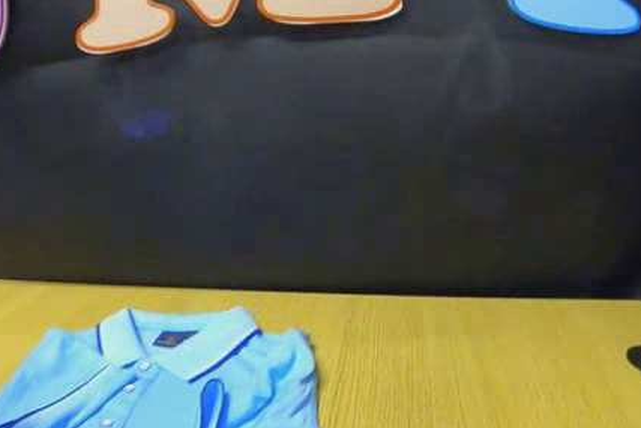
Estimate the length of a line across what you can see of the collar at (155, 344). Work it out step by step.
Physical size ≈ 14.7 cm
Endpoints: (99, 345), (244, 343)
Size in the image = sqrt((244 - 99)^2 + (345 - 343)^2) = 145 px
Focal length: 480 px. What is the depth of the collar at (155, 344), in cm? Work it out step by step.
Distance = focal length * physical size / size in the image = 480 * 14.7 / 145 = 48.7 cm
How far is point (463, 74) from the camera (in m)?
0.425
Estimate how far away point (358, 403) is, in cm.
37.6
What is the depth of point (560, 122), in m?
0.425
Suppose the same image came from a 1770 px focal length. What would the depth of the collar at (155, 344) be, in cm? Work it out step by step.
Distance = focal length * physical size / size in the image = 1770 * 14.7 / 145 = 179.4 cm
